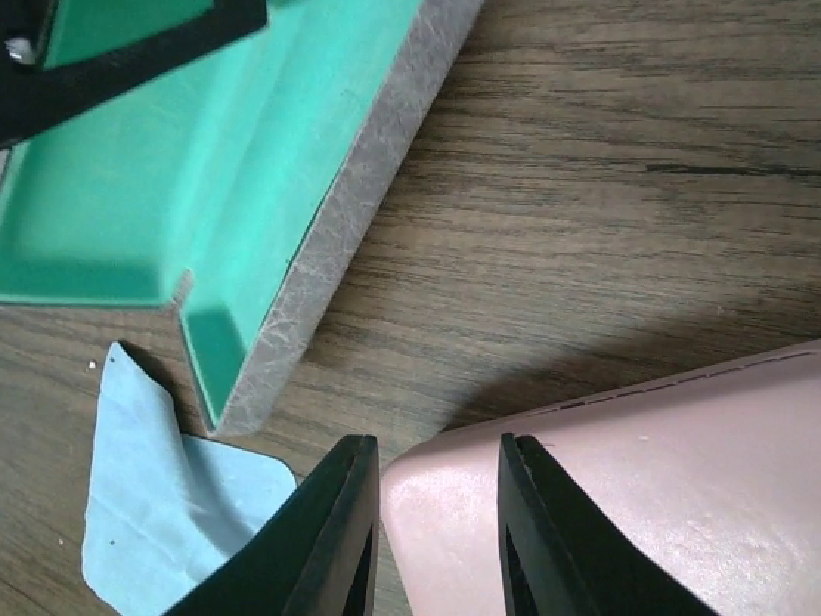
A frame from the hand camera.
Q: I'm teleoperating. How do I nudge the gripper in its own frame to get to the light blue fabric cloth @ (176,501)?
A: Left by 11.5 centimetres, down by 13.3 centimetres, forward by 11.2 centimetres.
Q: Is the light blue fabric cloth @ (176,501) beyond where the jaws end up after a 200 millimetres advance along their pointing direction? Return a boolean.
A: False
